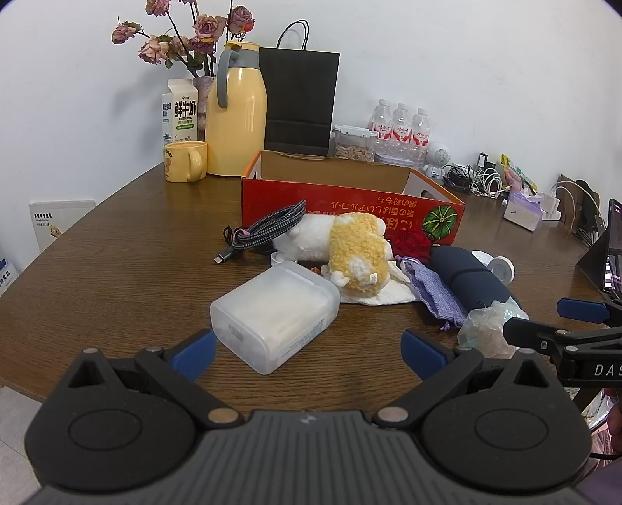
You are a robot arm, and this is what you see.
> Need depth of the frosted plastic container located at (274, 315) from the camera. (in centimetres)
Roughly 19.5 cm from the viewpoint.
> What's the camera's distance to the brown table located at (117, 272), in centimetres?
Roughly 27.2 cm from the viewpoint.
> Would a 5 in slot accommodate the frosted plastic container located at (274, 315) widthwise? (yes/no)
yes
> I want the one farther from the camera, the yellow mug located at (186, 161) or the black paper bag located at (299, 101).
The black paper bag, I'd say.
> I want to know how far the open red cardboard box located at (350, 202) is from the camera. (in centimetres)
Estimated at 37.6 cm.
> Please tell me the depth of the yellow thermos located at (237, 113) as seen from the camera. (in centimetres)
Roughly 54.4 cm from the viewpoint.
